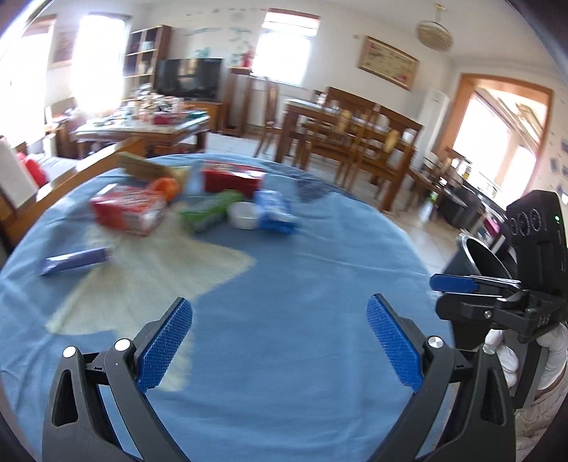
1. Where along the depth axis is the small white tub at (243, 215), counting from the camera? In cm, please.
It's roughly 26.0 cm from the lens.
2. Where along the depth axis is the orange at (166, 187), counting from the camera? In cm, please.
It's roughly 25.1 cm from the lens.
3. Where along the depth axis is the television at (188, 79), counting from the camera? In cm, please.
It's roughly 270.9 cm from the lens.
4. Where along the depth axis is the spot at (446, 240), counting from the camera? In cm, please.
It's roughly 221.5 cm from the lens.
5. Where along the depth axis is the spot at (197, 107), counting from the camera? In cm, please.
It's roughly 280.4 cm from the lens.
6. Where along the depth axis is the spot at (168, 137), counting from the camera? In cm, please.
It's roughly 148.1 cm from the lens.
